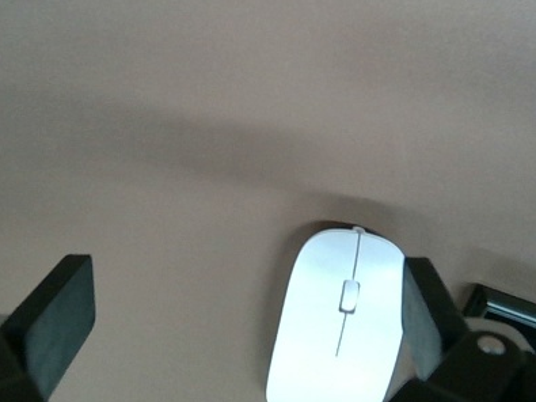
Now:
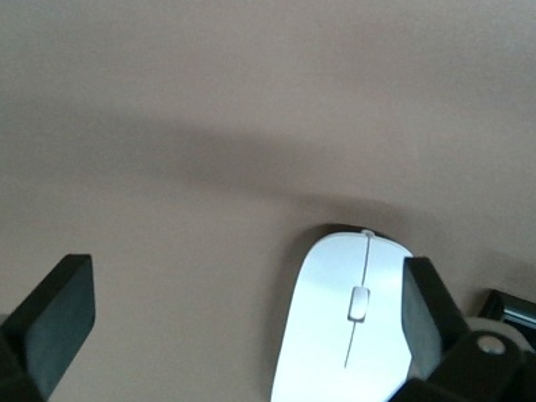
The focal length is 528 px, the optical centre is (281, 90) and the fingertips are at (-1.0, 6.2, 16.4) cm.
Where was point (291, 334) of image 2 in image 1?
[285, 325]
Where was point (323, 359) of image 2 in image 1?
[316, 349]
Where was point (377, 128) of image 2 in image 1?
[368, 130]
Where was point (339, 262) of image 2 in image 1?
[332, 257]
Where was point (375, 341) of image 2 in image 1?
[365, 332]
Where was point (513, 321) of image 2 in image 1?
[496, 313]
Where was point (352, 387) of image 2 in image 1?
[343, 377]
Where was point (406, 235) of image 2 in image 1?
[395, 232]
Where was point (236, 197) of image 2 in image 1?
[234, 194]
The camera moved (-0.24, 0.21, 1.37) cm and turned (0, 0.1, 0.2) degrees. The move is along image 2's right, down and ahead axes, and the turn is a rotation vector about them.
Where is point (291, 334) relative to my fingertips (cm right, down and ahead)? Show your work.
Same point in image 1: (285, 325)
Lens distortion: small
With the camera's turn undone = (285, 325) rotated by (0, -0.1, -0.2) degrees = (285, 325)
Disparity in y = 325 - 334 = -9 px, too small to triangulate
Depth: about 22.8 cm
Right of the camera = (x - centre x) * depth / focal length = (291 - 281) * 22.8 / 528 = 0.4 cm
Down from the camera = (y - centre y) * depth / focal length = (334 - 90) * 22.8 / 528 = 10.5 cm
From the fingertips = (right, down, depth) - fingertips = (0.4, 10.5, 22.8) - (-1.0, 6.2, 16.4) = (1.4, 4.3, 6.4) cm
Between the fingers? no
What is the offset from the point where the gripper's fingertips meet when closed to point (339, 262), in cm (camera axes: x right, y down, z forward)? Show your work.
Same point in image 1: (332, 257)
Lens distortion: small
With the camera's turn undone = (332, 257) rotated by (0, -0.1, -0.2) degrees = (332, 257)
Disparity in x = 332 - 339 = -7 px, too small to triangulate
Depth: about 22.4 cm
Right of the camera = (x - centre x) * depth / focal length = (339 - 281) * 22.4 / 528 = 2.5 cm
Down from the camera = (y - centre y) * depth / focal length = (262 - 90) * 22.4 / 528 = 7.3 cm
From the fingertips = (right, down, depth) - fingertips = (2.5, 7.3, 22.4) - (-1.0, 6.2, 16.4) = (3.5, 1.1, 6.0) cm
Between the fingers? no
